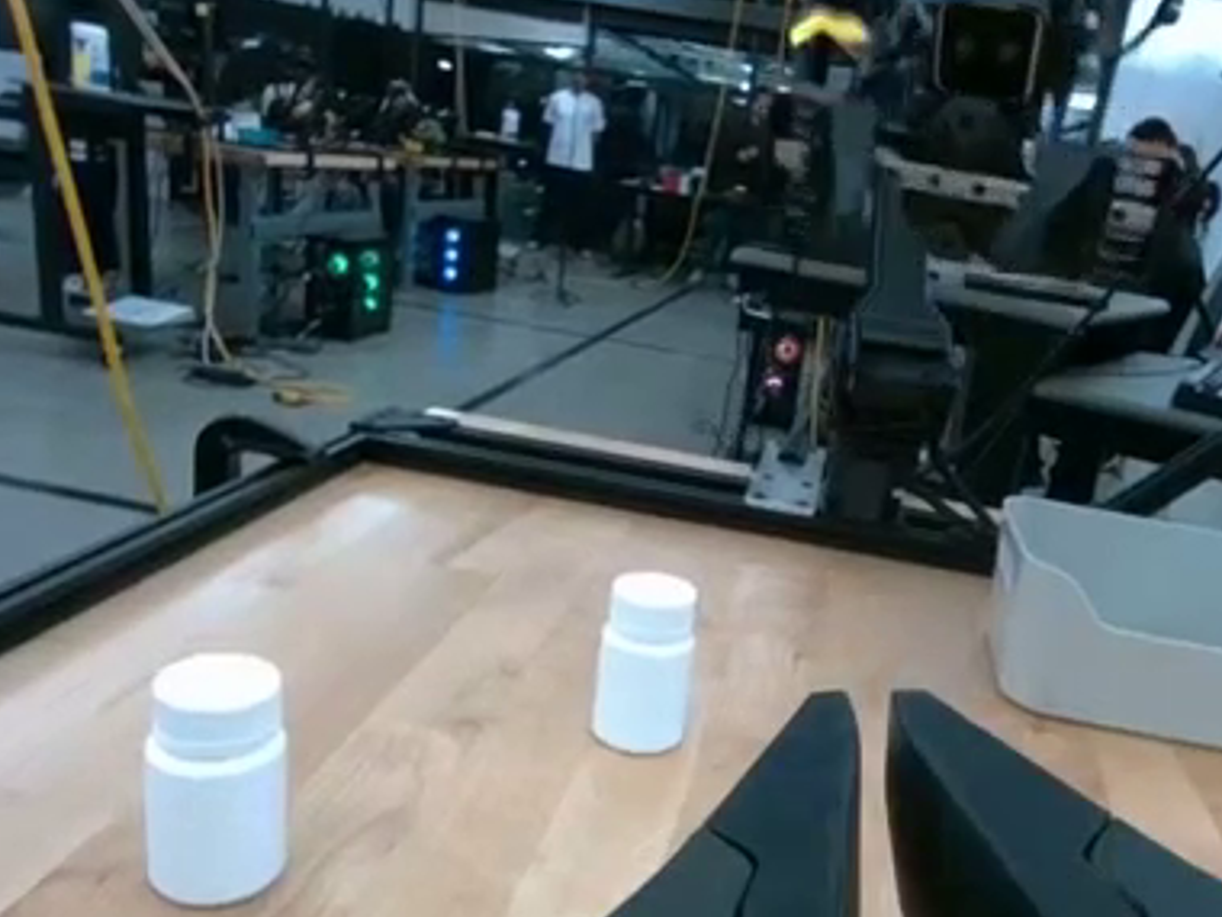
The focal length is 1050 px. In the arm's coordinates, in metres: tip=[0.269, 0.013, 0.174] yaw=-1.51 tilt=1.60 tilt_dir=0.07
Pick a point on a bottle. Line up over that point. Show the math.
Bottle: pixel (217, 780)
Going straight down, the gripper lands: below the picture
Error right in the picture ≈ -0.156 m
Error up in the picture ≈ 0.174 m
Picture right, in the arm's axes = (cos(yaw), sin(yaw)) = (cos(-1.51), sin(-1.51)) = (0.061, -0.998)
Picture up, in the arm's axes = (-sin(yaw), cos(yaw)) = (0.998, 0.061)
Move = error right * picture right + error up * picture up = -0.156 * (0.061, -0.998) + 0.174 * (0.998, 0.061) = (0.164, 0.166) m
New position = tip + move = (0.269, 0.013) + (0.164, 0.166) = (0.433, 0.179) m
Distance to move = sqrt(0.164^2 + 0.166^2) = 0.233 m
Lined up before the move (within 0.02 m)? 0.233 >= 0.02, so no
